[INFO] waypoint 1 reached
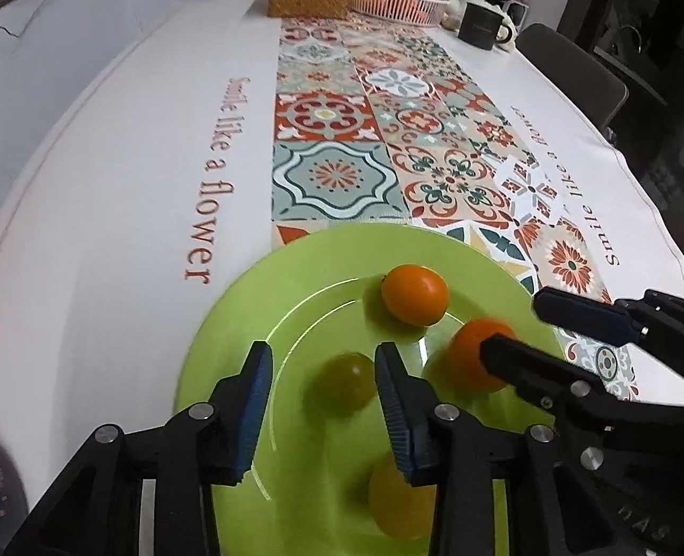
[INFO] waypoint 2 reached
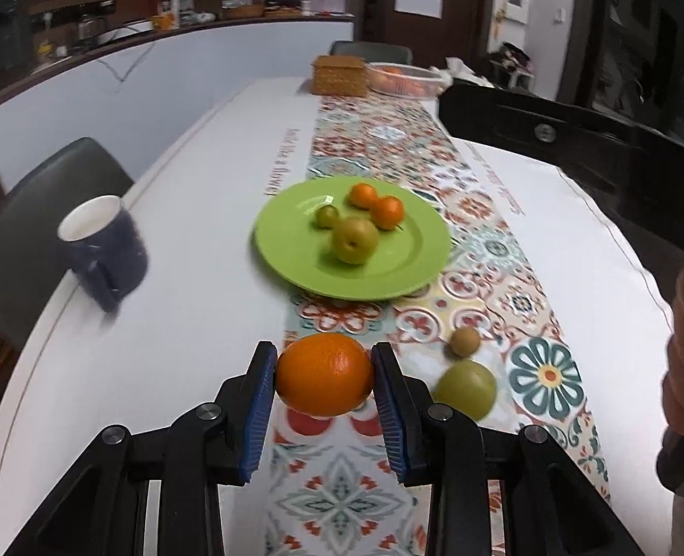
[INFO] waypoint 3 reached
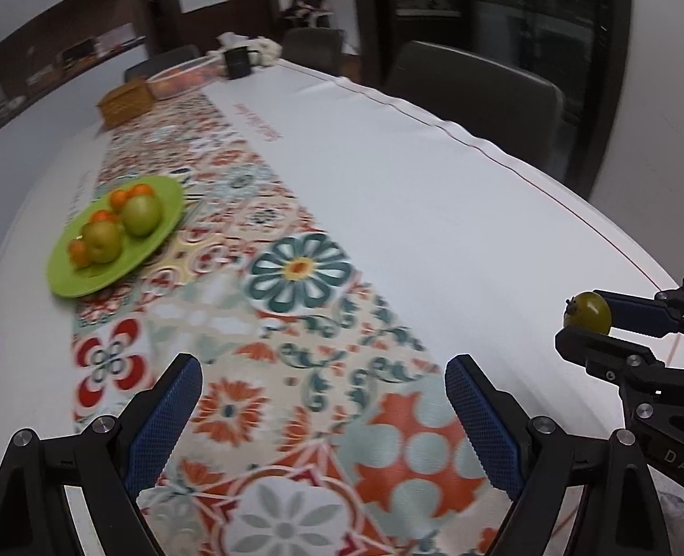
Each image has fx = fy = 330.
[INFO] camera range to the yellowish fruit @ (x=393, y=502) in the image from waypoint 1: 10.3 centimetres
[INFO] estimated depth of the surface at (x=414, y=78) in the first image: 36.7 centimetres
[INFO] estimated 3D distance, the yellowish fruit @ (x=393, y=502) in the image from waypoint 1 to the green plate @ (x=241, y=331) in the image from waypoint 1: 10.6 centimetres
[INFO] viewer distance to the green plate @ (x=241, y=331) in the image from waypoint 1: 15.6 centimetres
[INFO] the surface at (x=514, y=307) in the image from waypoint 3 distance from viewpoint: 24.1 centimetres
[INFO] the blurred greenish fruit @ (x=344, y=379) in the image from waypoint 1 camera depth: 14.1 centimetres
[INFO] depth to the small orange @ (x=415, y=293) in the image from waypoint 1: 16.4 centimetres
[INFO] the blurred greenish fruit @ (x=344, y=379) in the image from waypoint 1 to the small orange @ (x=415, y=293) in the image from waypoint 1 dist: 5.7 centimetres
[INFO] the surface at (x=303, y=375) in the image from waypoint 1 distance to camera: 16.1 centimetres
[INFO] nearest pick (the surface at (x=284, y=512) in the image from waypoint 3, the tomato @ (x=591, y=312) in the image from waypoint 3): The tomato @ (x=591, y=312) in the image from waypoint 3
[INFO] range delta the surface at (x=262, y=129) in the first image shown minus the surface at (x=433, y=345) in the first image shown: 9.1 centimetres
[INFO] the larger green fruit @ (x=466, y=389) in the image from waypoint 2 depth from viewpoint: 21.5 centimetres
